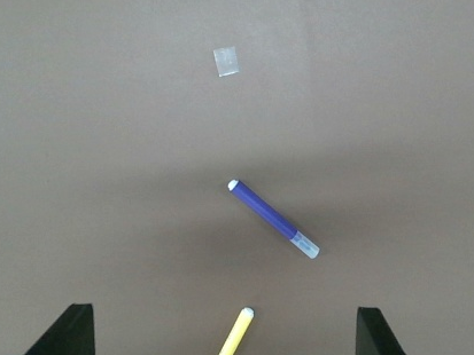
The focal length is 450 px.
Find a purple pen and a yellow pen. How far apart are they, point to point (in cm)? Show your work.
Purple pen: at (237, 187), depth ≈ 51.3 cm
Yellow pen: at (242, 322), depth ≈ 53.4 cm
Gap in the image plane ≈ 16.5 cm
Depth gap = 53.4 - 51.3 = 2.1 cm
Distance = √(gap in the image plane² + depth gap²) = √(16.5² + 2.1²) = 16.6 cm
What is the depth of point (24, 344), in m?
0.552
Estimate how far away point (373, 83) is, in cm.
50.2
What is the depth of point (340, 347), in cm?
54.9
